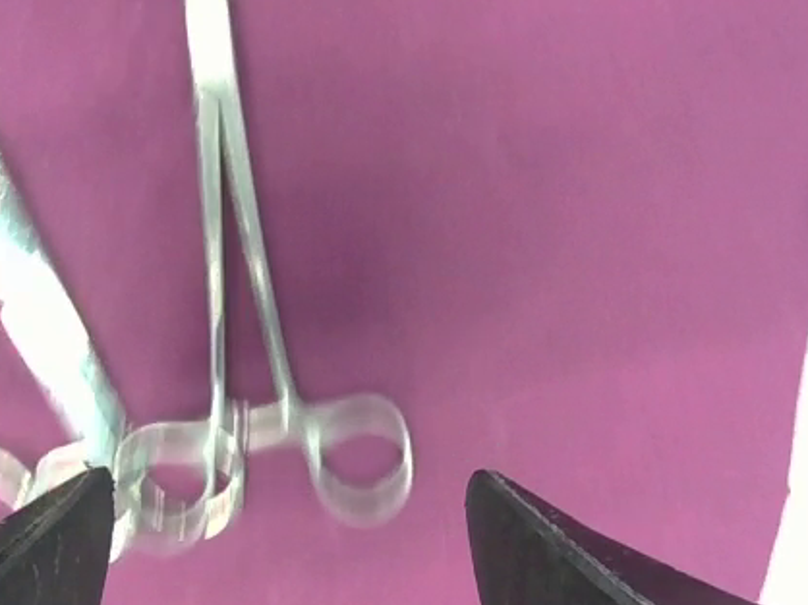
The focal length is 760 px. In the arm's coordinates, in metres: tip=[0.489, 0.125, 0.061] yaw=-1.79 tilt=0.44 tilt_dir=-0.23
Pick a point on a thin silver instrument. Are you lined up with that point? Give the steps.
Thin silver instrument: pixel (213, 443)
Where the gripper would land: (289, 409)
Offset right in the picture: about -0.018 m
Offset up in the picture: about -0.009 m
Picture right, in the arm's axes = (cos(yaw), sin(yaw)) = (cos(-1.79), sin(-1.79)) = (-0.217, -0.976)
Picture up, in the arm's axes = (-sin(yaw), cos(yaw)) = (0.976, -0.217)
Move = offset right * picture right + offset up * picture up = -0.018 * (-0.217, -0.976) + (-0.009) * (0.976, -0.217) = (-0.005, 0.020) m
New position = tip + move = (0.489, 0.125) + (-0.005, 0.020) = (0.484, 0.145) m
Distance to move = sqrt((-0.005)^2 + 0.020^2) = 0.021 m
Lined up (within 0.02 m)? 0.021 >= 0.02, so no
